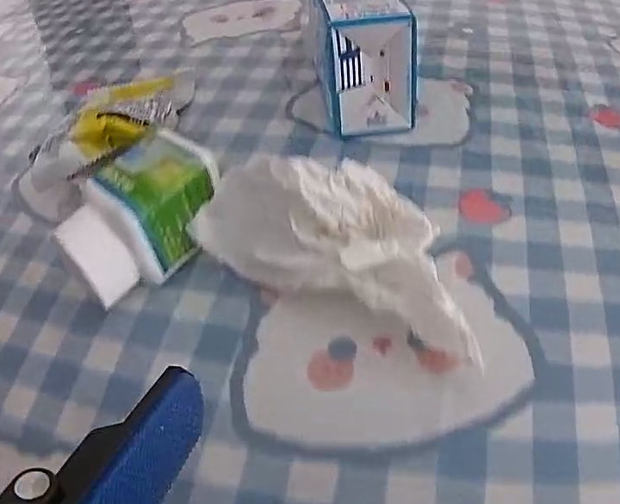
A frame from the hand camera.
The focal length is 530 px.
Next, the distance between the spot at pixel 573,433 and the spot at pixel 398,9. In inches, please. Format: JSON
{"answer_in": 7.7}
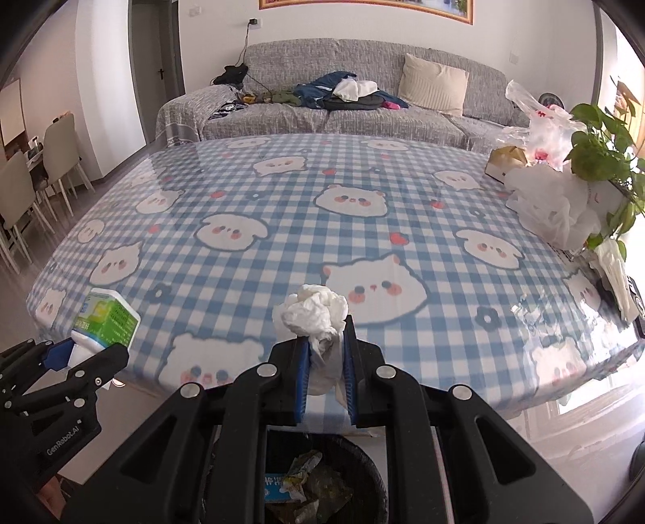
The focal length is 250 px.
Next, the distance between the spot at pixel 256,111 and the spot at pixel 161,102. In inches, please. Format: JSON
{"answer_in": 110.7}
